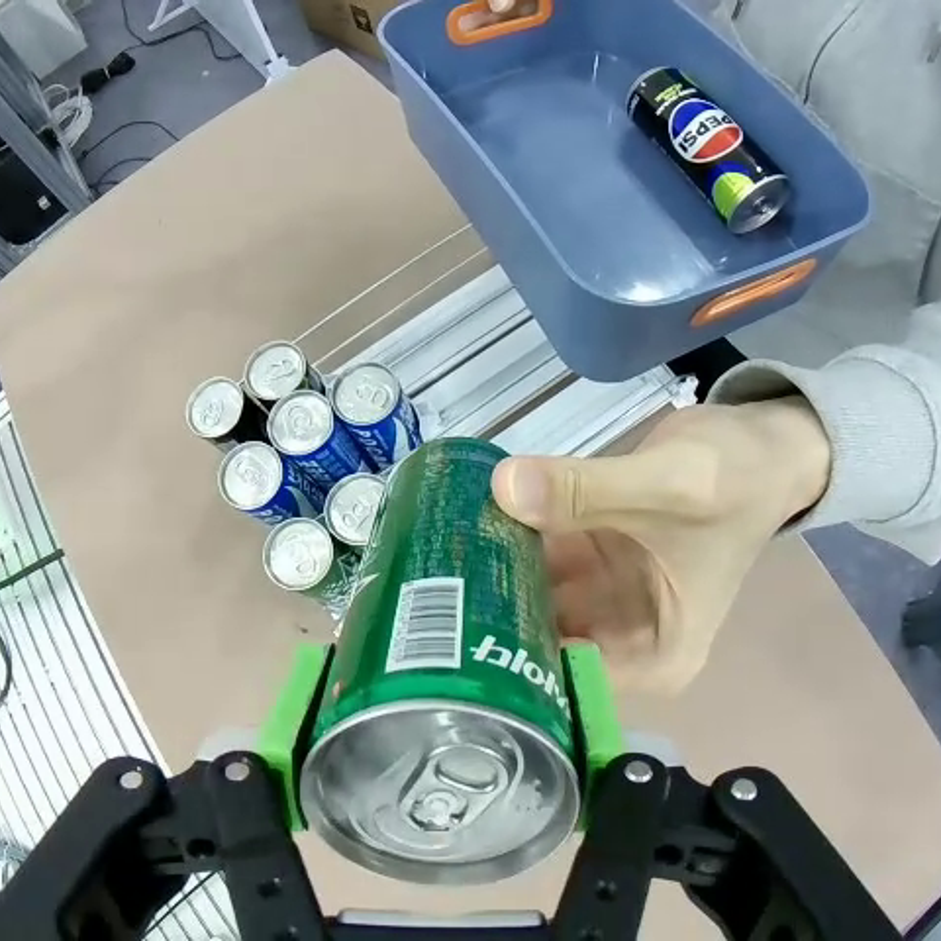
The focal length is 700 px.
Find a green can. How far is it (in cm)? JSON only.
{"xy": [440, 775], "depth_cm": 10.8}
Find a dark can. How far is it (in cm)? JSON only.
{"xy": [693, 128], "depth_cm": 36.7}
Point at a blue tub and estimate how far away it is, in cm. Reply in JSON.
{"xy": [632, 273], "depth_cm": 40.4}
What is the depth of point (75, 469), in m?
0.699
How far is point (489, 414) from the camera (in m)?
0.636
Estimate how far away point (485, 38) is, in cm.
41.4
